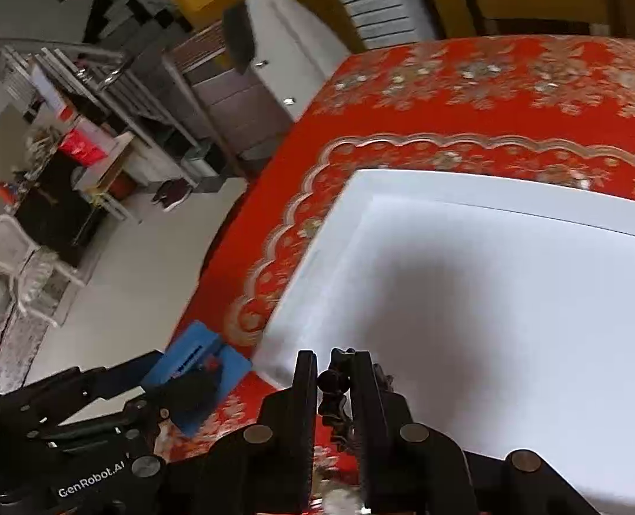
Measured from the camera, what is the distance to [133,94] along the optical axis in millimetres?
1850

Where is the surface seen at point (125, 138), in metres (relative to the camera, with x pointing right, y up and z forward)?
(-1.339, 0.838, 2.176)

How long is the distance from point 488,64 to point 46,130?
3.74 m

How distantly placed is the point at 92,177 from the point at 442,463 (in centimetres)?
285.4

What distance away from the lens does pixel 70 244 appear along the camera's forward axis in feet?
8.90

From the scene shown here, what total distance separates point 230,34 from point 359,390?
89.1 cm

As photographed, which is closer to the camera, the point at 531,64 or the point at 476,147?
the point at 476,147

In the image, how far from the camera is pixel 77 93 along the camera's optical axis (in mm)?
2142

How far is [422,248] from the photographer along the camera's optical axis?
0.969ft

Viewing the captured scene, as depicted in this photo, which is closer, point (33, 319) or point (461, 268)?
point (461, 268)

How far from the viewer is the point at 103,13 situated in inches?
105.04

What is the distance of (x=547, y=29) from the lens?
625 millimetres

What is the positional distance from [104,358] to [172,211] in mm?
1067

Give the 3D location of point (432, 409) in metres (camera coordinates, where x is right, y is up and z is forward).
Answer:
(0.077, -0.102, 0.220)

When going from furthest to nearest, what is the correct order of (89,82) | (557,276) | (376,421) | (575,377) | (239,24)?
1. (89,82)
2. (239,24)
3. (557,276)
4. (575,377)
5. (376,421)

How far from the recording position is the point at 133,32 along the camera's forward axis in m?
2.65

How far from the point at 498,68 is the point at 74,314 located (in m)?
3.05

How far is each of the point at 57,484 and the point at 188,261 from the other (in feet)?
6.13

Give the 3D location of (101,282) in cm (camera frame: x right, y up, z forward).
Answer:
(-163.2, -17.5, 239.0)

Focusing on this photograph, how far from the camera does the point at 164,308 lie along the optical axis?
176.6 centimetres

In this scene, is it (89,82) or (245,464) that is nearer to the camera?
(245,464)

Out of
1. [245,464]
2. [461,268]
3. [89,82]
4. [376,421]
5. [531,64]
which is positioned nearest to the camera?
[245,464]

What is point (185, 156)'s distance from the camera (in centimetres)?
223.0
